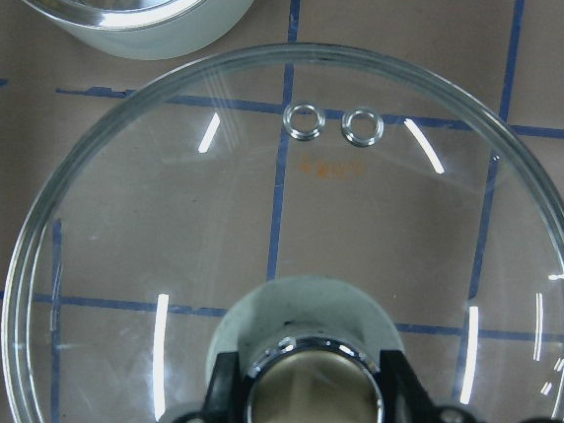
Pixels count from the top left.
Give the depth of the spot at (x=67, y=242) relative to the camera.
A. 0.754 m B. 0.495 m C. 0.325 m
B

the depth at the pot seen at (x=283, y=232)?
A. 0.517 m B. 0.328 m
A

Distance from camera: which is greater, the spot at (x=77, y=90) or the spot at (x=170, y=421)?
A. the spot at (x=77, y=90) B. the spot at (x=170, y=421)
A

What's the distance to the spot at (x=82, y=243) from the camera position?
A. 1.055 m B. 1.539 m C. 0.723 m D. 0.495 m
D

